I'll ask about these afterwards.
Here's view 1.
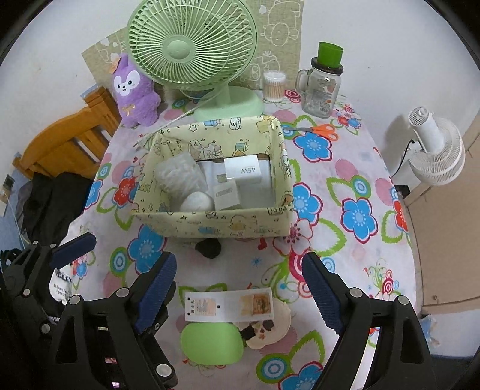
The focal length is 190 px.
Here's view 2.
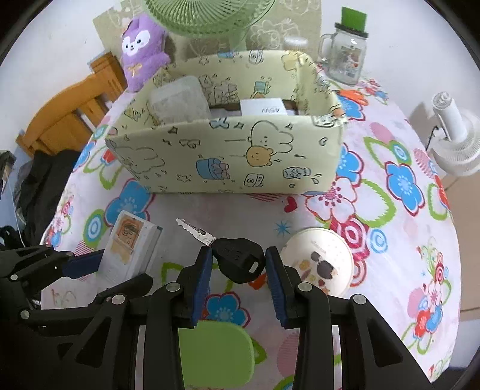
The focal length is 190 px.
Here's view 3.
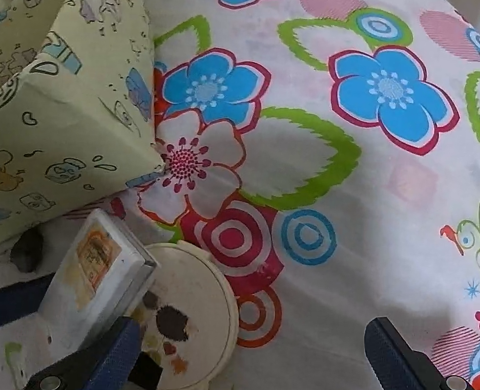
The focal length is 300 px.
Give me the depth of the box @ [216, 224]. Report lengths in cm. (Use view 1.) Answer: about 20.9 centimetres
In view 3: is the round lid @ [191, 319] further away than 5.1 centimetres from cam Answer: yes
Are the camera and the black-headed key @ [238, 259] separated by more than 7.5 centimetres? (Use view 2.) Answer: yes
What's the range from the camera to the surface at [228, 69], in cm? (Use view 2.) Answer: about 18.9 centimetres
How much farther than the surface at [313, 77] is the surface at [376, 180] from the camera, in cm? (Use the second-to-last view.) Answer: about 4.2 centimetres
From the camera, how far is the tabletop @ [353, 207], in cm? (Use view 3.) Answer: about 13.8 centimetres
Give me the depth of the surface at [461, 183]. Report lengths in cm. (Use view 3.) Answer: about 13.0 centimetres
